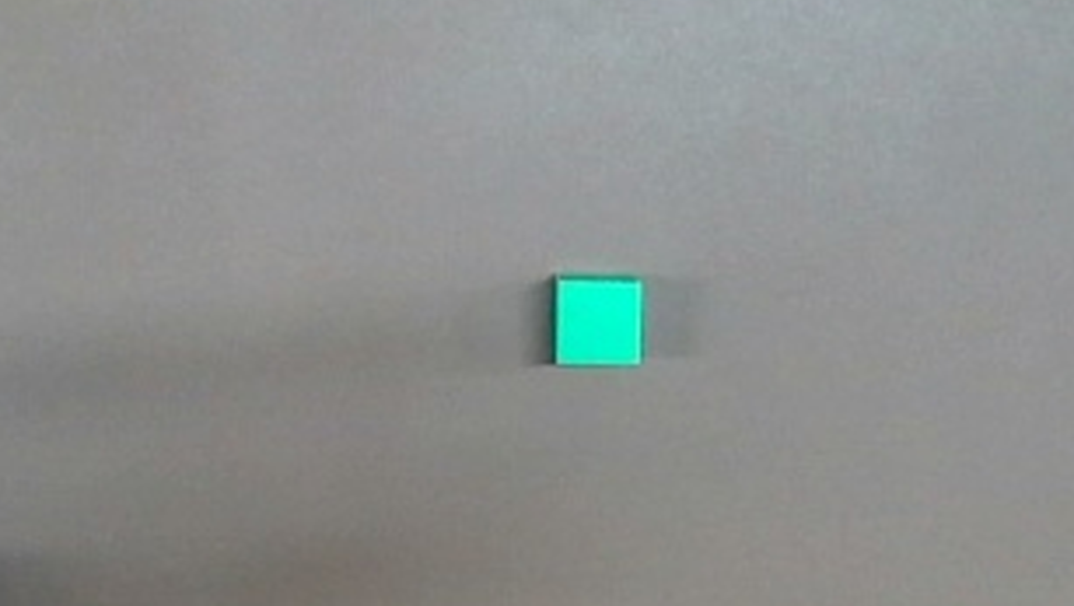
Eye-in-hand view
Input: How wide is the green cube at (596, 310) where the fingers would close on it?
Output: 0.036 meters
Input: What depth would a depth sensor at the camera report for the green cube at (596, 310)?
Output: 0.559 meters
